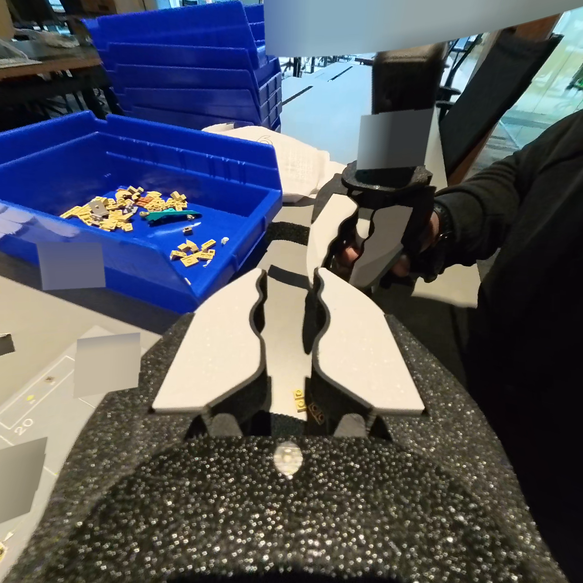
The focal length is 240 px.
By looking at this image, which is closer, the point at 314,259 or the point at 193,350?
the point at 193,350

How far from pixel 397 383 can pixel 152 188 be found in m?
0.447

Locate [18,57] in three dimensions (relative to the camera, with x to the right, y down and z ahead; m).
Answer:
(-1.328, -1.142, 1.192)

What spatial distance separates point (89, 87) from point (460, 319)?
2207 millimetres

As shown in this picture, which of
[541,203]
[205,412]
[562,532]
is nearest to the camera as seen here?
[205,412]

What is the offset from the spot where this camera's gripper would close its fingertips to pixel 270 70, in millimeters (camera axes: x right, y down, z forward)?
(-43, -440, 355)

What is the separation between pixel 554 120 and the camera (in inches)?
130.00

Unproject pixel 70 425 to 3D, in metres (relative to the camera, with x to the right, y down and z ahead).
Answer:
(-0.160, 0.097, 0.177)

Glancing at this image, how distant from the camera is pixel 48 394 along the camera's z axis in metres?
0.190

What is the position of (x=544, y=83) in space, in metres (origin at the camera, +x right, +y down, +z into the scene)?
(3.558, -2.919, 3.435)

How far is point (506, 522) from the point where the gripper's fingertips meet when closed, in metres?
0.119

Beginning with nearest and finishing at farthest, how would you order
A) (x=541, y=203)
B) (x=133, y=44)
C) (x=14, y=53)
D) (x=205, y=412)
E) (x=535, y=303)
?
1. (x=205, y=412)
2. (x=535, y=303)
3. (x=541, y=203)
4. (x=133, y=44)
5. (x=14, y=53)

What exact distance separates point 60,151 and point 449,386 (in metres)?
0.472

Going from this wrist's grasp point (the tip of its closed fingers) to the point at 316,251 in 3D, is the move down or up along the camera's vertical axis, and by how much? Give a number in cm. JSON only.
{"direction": "up", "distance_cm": 1.9}

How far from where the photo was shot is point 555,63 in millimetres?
3280

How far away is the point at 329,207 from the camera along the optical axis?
0.206 meters

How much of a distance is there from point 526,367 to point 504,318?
5.3 centimetres

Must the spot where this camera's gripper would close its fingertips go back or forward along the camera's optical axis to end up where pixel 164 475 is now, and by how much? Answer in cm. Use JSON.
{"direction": "back", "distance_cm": 9.7}

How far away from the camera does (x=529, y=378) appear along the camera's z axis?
0.192 meters

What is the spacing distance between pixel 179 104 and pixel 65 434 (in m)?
0.544

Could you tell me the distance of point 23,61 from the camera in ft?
3.801

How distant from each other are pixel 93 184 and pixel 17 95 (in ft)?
5.011

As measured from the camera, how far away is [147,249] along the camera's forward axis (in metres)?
0.165

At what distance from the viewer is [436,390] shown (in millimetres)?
66

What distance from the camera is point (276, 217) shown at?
14.78 inches

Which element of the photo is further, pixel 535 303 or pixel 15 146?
pixel 15 146

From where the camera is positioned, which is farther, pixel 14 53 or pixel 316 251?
pixel 14 53
